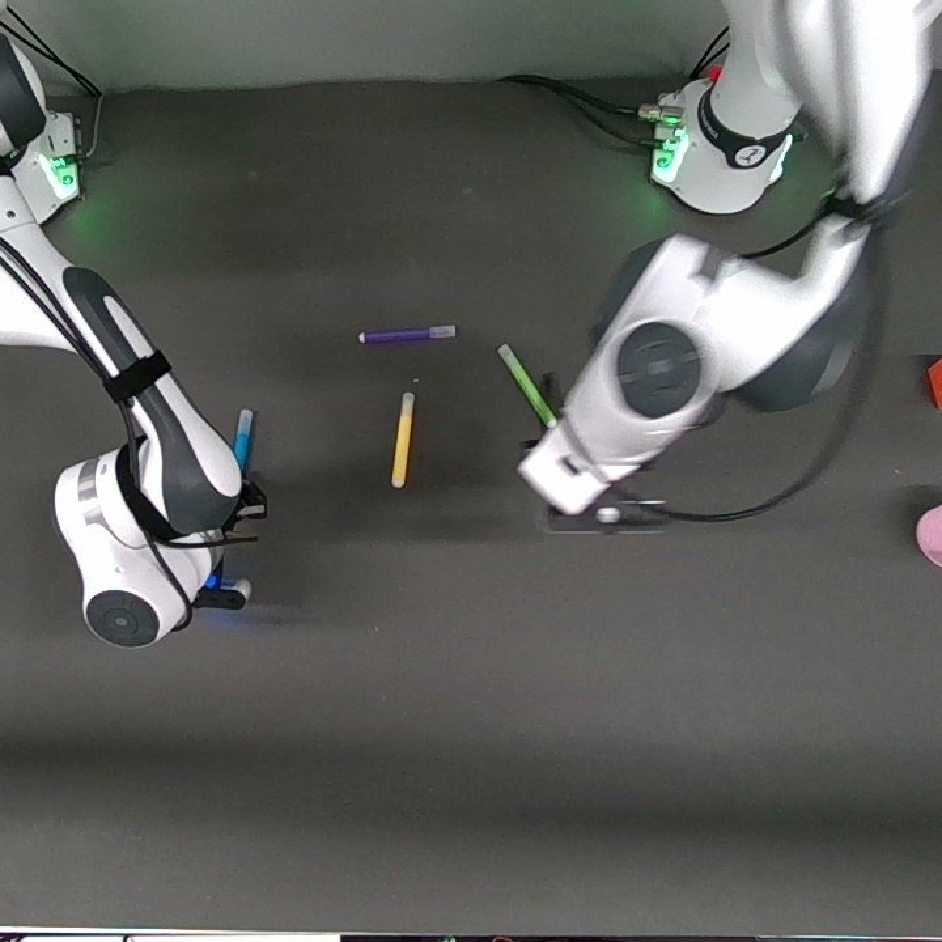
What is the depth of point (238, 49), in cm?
129.9
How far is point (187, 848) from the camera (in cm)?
96.3
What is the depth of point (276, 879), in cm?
95.0
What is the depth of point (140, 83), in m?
1.348
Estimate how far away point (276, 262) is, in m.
1.221
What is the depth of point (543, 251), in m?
1.217
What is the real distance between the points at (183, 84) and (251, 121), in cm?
14.2
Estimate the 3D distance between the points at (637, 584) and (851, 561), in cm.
25.9
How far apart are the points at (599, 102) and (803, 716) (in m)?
0.897
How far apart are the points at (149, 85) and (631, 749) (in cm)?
118.0
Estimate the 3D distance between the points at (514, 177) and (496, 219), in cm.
7.8
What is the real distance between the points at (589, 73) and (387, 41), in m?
0.317
